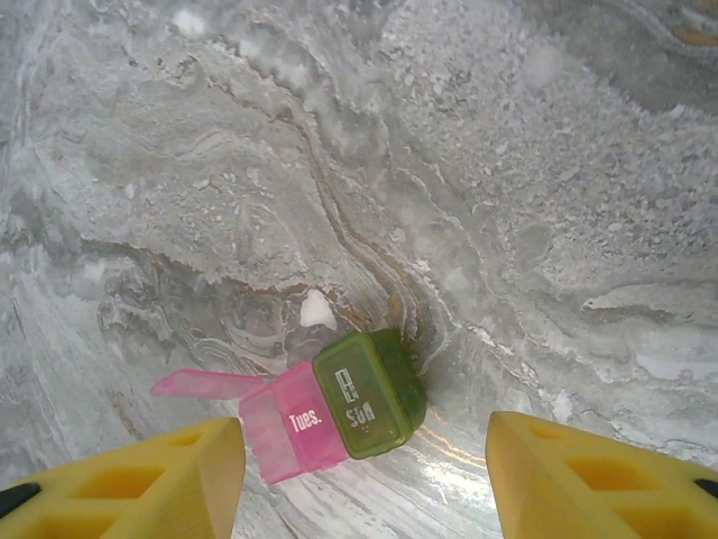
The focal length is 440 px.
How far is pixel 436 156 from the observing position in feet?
0.517

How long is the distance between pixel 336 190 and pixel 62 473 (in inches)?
5.51

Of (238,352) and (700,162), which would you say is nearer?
(700,162)

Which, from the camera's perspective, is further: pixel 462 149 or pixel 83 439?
pixel 83 439

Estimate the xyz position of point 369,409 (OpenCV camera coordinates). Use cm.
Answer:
(0.3, 4.8, 15.1)

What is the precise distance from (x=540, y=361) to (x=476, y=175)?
6.5 centimetres

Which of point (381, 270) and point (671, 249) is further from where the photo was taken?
point (381, 270)

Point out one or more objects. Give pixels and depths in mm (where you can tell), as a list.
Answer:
- containers (337, 410): 159 mm
- pink lid (208, 384)

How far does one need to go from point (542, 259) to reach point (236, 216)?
0.153 m

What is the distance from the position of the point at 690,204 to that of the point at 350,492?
0.541 ft

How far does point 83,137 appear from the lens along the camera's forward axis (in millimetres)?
331

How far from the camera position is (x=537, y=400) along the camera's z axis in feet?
0.462

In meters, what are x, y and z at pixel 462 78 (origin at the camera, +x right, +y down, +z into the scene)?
(0.035, -0.066, 0.150)

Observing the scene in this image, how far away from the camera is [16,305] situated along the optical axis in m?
0.444

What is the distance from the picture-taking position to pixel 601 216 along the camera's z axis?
12.7 centimetres

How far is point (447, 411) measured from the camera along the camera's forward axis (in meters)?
0.161

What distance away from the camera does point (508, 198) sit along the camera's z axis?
0.143m

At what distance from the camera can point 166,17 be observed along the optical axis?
255 mm
